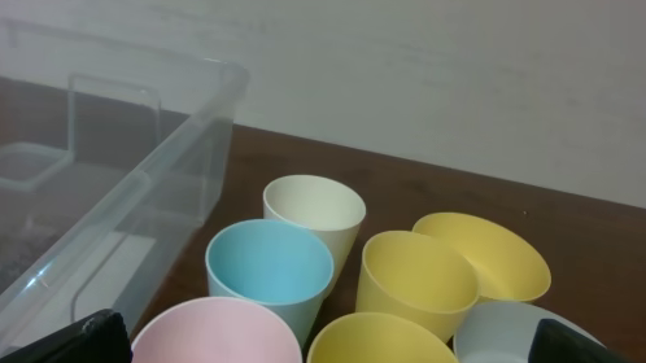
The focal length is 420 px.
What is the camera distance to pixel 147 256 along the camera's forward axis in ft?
0.94

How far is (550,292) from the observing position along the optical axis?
40.1cm

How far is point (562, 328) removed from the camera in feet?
0.27

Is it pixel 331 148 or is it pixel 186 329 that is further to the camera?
pixel 331 148

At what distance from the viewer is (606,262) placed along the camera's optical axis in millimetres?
465

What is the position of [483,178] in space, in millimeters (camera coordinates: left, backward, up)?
(-231, -606, 4)

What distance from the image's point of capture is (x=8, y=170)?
1.366 ft

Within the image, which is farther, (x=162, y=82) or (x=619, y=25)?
(x=619, y=25)

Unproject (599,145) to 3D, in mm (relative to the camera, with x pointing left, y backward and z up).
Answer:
(-379, -574, 49)

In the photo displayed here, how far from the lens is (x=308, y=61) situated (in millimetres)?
570

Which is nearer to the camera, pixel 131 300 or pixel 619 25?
pixel 131 300

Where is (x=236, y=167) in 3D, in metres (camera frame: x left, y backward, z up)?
(0.105, -0.513, 0.016)

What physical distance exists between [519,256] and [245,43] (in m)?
0.42

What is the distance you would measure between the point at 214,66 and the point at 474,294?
0.30 metres

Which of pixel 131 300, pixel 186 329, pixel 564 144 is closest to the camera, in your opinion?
pixel 186 329

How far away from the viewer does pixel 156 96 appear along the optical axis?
16.41 inches

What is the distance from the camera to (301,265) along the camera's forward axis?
0.925 feet

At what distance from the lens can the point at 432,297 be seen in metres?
0.31

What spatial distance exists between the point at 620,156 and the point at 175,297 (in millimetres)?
597

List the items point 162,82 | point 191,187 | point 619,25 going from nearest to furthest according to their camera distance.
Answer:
point 191,187
point 162,82
point 619,25

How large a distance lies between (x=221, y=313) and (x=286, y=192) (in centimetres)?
13.6

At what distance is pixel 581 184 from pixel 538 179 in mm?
61

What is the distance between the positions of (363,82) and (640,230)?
0.41m
